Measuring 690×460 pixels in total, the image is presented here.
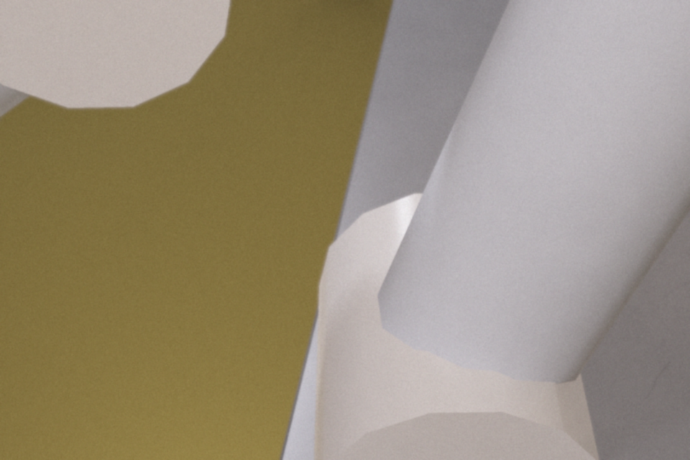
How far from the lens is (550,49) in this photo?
0.252 metres

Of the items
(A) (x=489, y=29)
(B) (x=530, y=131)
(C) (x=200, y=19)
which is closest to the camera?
(B) (x=530, y=131)

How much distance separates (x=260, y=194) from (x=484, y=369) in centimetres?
172.6

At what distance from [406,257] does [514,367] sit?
4.5cm

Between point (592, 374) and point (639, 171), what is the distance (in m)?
0.327

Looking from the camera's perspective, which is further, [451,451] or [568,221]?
[451,451]

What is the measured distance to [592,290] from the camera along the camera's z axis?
28.6 centimetres

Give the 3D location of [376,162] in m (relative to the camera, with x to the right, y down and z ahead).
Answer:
(0.021, -0.045, 0.710)

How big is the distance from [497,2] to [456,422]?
0.622m

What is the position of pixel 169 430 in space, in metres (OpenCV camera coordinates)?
(-0.264, 0.303, 1.601)

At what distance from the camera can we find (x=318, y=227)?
194.1 cm

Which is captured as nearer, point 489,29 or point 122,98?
point 122,98

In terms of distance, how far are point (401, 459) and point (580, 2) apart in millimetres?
142

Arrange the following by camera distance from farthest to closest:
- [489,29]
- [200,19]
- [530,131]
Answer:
[489,29] → [200,19] → [530,131]

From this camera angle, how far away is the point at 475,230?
28.4 cm

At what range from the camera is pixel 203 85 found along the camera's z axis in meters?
2.305

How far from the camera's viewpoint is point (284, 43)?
2.426 metres

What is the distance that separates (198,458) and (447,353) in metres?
1.310

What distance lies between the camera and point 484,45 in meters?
0.816

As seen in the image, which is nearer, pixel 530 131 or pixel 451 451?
pixel 530 131

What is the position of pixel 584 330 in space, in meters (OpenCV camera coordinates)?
(0.067, 0.028, 0.299)

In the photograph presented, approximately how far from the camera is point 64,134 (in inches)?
86.12

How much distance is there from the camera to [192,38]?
0.308 meters
